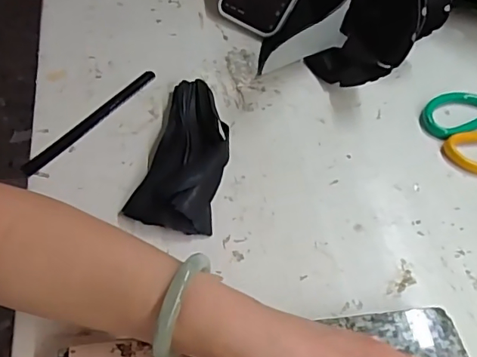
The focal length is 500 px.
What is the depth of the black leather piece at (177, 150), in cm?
46.4
